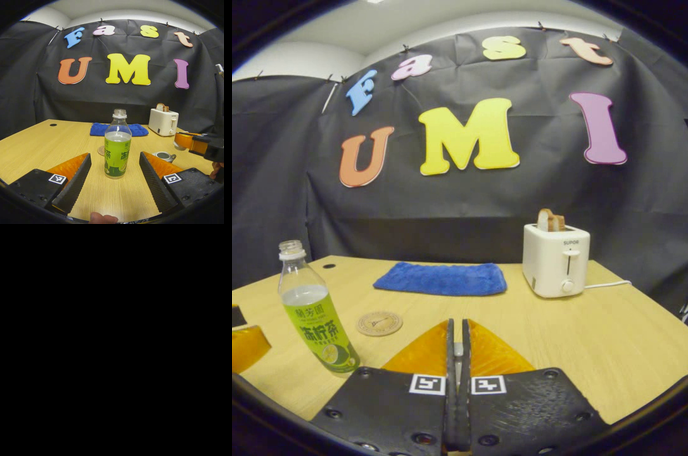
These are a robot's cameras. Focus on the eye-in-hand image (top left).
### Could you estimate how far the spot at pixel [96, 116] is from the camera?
71.9 cm

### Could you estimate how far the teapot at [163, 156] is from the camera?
21.0 cm

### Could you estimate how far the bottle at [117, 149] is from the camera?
17.3 cm

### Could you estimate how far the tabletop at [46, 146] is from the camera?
31.8 cm

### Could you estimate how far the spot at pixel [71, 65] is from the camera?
68.8 cm

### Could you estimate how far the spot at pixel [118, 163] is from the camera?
17.9 cm

